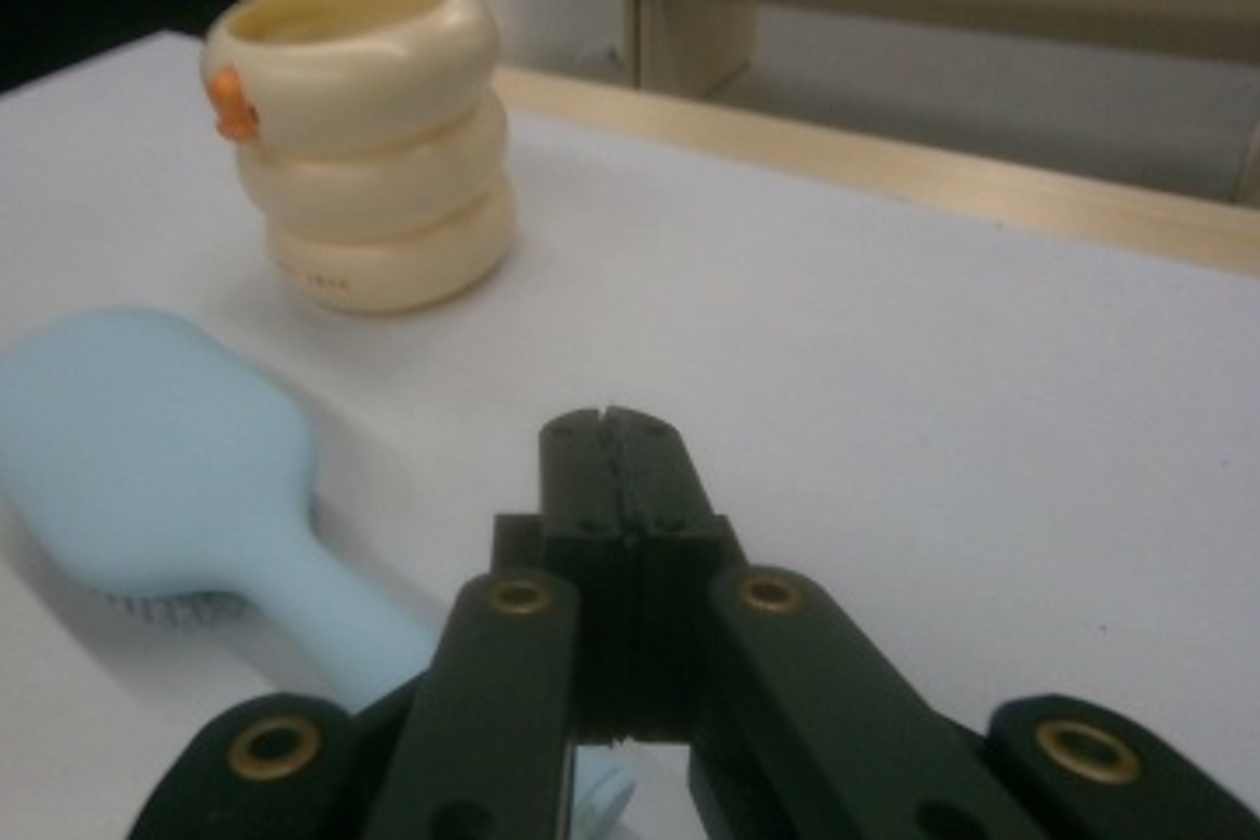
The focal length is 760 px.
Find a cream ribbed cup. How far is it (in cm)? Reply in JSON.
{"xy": [372, 159], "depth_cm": 25.2}
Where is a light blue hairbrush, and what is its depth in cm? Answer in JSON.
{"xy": [141, 449], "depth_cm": 19.9}
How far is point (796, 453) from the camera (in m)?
0.229
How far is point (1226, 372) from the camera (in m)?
0.237
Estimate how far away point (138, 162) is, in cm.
42.4
